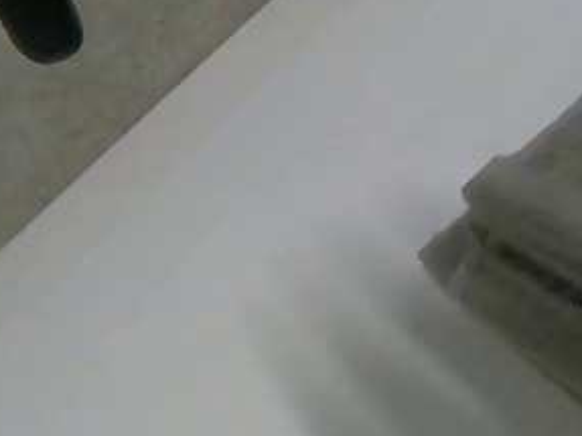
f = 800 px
Q: Give the 3D distance separating the point at (406, 359) and the point at (222, 179).
A: 23.5 cm or so.
Q: From the camera, how far is the point at (406, 359)?
A: It's roughly 26.8 cm from the lens.
Q: camera to the point at (364, 343) distance pls
A: Looks like 28.8 cm.
Q: Please report the distance between the lens and the point at (564, 71).
A: Roughly 31.9 cm from the viewpoint.
Q: Depth to the point at (222, 179), please.
A: Close to 47.7 cm.
